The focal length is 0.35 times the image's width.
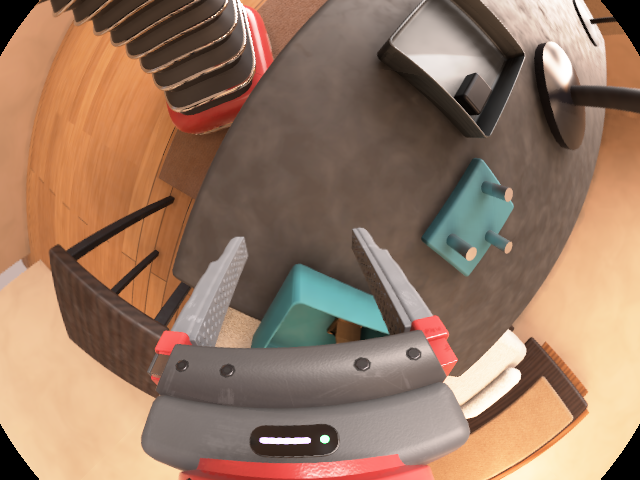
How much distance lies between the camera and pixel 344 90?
0.230 meters

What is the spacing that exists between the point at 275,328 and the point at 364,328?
0.563 ft

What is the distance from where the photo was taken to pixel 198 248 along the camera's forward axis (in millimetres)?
292

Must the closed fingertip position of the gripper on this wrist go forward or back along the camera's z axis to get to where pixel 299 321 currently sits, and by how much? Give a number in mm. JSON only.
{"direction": "forward", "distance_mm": 186}

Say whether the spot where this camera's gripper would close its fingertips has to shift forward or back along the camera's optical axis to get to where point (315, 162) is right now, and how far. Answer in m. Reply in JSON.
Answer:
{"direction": "forward", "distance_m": 0.096}

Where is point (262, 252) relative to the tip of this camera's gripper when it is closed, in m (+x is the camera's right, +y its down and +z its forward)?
(-0.064, 0.016, 0.136)

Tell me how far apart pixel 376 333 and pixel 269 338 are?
166 mm

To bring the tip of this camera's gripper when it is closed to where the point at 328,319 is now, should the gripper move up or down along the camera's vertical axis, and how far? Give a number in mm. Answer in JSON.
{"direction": "down", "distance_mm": 131}

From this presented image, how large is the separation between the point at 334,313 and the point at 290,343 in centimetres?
18.1

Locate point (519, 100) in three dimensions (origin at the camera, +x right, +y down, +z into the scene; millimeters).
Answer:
(366, -256, 231)

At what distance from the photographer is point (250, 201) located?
10.81 inches

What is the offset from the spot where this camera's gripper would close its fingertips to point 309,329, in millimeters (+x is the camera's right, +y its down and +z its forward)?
(-2, 152, 195)

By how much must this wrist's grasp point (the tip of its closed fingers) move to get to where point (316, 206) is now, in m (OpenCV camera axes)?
(0.012, -0.045, 0.118)

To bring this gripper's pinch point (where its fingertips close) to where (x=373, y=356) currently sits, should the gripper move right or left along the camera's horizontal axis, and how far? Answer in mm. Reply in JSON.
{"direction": "right", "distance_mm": 31}

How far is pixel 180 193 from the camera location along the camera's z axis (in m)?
0.966

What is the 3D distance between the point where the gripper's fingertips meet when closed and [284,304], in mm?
121

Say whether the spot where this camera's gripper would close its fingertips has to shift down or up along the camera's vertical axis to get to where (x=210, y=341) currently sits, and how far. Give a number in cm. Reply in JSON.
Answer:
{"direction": "down", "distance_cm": 4.4}

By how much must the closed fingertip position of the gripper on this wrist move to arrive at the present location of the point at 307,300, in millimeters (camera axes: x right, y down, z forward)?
(2, 65, 72)

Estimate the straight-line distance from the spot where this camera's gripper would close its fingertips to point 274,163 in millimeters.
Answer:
139

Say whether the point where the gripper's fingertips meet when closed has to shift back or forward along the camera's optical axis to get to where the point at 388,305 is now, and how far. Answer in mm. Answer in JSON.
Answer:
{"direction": "back", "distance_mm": 73}
